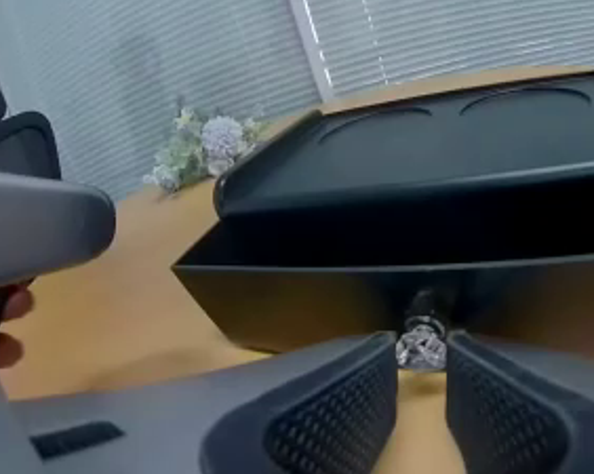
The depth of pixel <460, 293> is 9.9 centimetres.
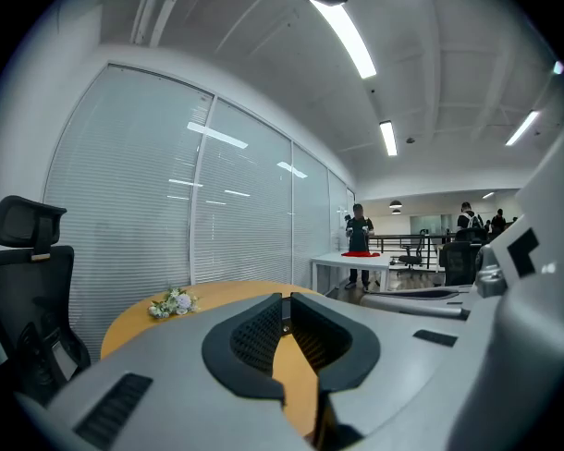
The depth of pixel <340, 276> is 267.0 centimetres.
